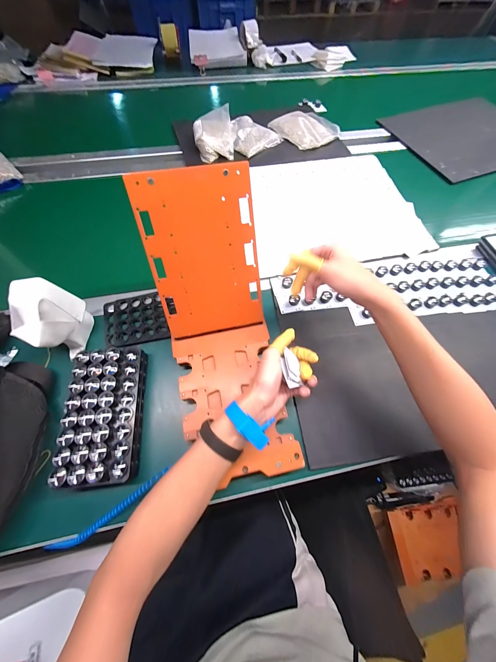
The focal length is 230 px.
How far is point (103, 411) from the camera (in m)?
0.331
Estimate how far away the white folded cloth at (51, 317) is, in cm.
37.7
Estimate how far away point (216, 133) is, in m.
0.647
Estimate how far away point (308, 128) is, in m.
0.696
